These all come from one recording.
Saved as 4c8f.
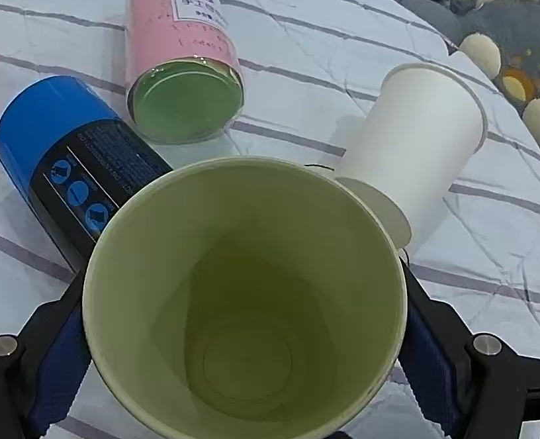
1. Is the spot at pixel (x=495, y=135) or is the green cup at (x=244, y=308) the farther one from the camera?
spot at pixel (x=495, y=135)
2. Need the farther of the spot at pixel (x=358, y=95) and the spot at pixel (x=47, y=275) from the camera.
spot at pixel (x=358, y=95)
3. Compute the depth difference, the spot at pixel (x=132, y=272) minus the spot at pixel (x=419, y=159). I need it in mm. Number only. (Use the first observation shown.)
-80
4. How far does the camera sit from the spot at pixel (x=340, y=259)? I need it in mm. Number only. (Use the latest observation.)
120
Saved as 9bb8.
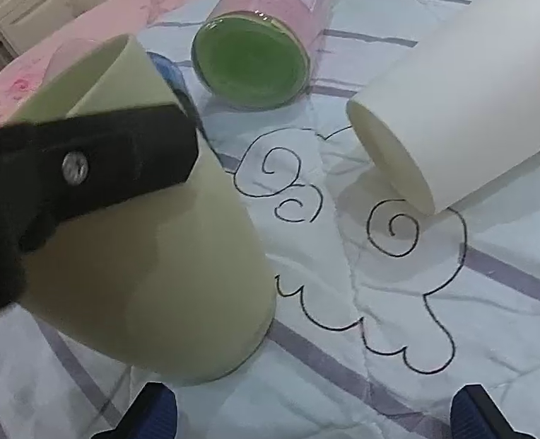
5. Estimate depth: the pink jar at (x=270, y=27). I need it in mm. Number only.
204
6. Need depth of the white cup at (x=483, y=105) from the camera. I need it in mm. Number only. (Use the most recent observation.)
125
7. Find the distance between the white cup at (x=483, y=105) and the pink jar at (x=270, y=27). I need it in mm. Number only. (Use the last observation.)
119
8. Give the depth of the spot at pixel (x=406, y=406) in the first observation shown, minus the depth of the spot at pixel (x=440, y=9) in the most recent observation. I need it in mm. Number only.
-78
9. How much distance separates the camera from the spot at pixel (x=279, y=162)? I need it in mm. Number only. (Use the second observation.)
209
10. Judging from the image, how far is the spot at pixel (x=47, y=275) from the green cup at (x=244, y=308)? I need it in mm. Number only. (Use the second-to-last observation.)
105
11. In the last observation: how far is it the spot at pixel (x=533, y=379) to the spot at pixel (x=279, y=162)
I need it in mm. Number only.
147
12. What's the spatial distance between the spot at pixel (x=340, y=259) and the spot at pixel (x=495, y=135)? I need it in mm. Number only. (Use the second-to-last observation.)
233
